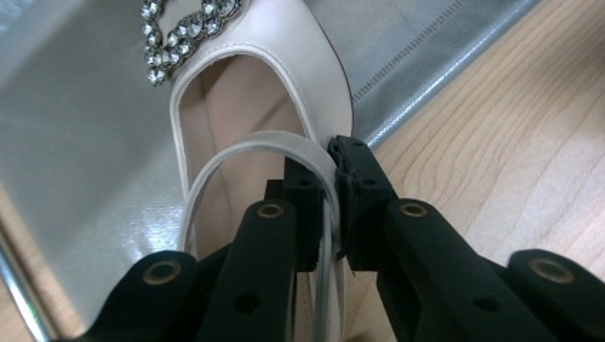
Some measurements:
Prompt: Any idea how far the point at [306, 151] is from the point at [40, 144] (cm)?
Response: It comes to 22.3cm.

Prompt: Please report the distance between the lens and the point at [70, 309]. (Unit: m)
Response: 0.200m from the camera.

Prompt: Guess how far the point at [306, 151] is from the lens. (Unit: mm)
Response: It's roughly 99mm from the lens.

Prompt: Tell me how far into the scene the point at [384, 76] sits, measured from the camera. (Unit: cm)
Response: Somewhere near 16.6cm.

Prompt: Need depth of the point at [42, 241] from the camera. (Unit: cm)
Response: Around 21.0cm.

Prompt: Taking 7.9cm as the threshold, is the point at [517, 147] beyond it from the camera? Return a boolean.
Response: True

